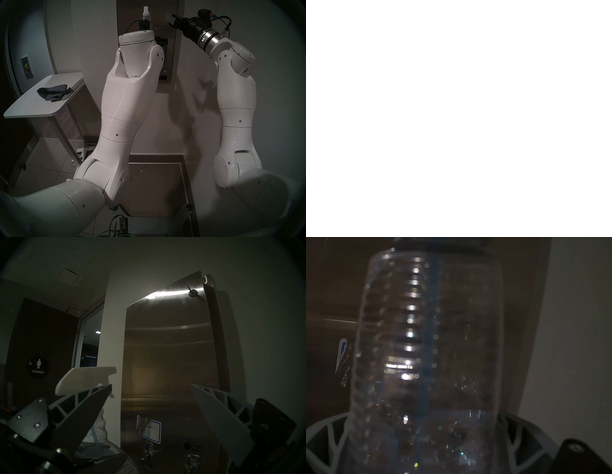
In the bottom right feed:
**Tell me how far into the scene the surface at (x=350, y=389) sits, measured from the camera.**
243 millimetres.

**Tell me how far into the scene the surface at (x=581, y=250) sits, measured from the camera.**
347 millimetres.

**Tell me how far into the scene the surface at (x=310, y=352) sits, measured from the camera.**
223 millimetres.

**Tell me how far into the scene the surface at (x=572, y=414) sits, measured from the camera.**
403 millimetres.

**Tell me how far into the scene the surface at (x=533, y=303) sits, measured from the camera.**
341 millimetres.

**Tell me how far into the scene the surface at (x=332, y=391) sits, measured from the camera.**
238 millimetres.

